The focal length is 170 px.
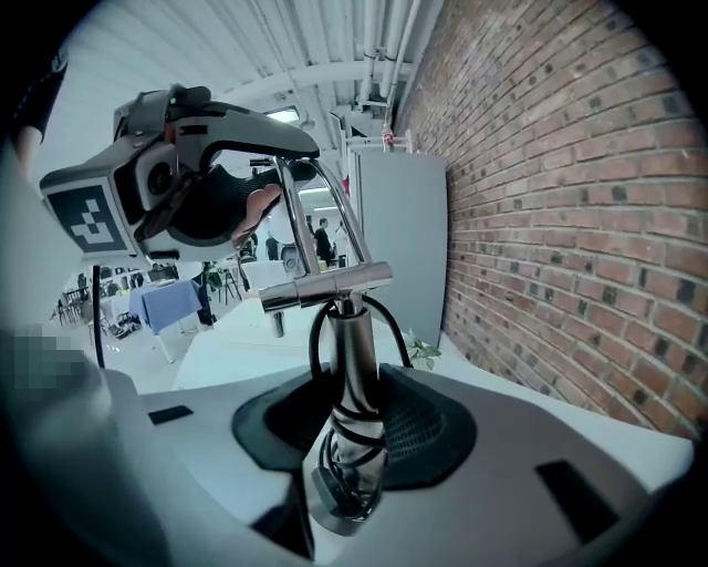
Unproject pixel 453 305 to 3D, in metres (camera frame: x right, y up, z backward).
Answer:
(0.633, -0.147, -0.992)

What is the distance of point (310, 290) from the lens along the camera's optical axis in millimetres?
81

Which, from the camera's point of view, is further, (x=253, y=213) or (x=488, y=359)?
(x=488, y=359)

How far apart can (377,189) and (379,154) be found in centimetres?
20.8

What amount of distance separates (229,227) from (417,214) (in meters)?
0.946

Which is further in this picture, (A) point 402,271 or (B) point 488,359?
(A) point 402,271

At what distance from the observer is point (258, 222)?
4.29 inches

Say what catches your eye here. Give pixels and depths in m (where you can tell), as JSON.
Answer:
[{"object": "upright chrome post", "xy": [352, 331], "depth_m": 0.088}, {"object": "black cord", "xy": [314, 341]}]

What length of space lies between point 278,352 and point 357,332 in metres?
0.403

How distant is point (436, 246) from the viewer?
90.5cm

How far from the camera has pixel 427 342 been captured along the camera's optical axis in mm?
1070

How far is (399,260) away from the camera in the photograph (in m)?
0.929

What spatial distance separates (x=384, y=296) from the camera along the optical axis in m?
0.984

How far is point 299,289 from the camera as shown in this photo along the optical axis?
79 millimetres

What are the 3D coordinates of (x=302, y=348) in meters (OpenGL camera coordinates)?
(-0.141, -0.176, -0.418)

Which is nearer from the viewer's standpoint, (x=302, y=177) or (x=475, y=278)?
(x=302, y=177)

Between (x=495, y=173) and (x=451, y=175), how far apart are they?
37.8 cm

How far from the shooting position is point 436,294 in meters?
0.980
